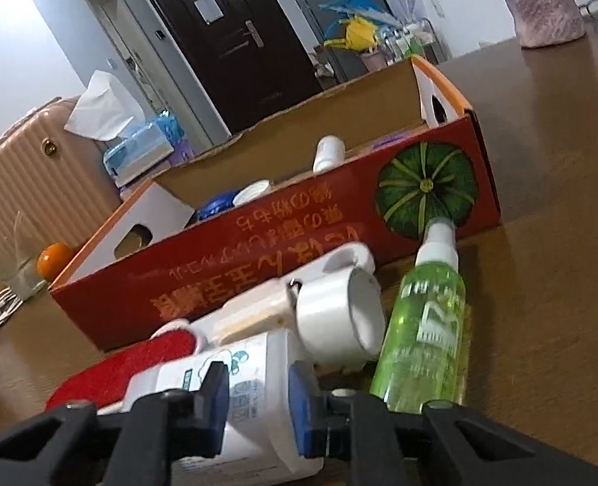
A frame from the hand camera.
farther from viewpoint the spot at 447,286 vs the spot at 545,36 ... the spot at 545,36
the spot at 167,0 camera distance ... 415.6 centimeters
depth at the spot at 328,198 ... 24.0 centimeters
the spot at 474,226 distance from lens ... 24.1 centimeters
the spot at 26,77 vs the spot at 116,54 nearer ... the spot at 26,77
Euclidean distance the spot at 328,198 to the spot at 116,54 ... 356.7 centimeters
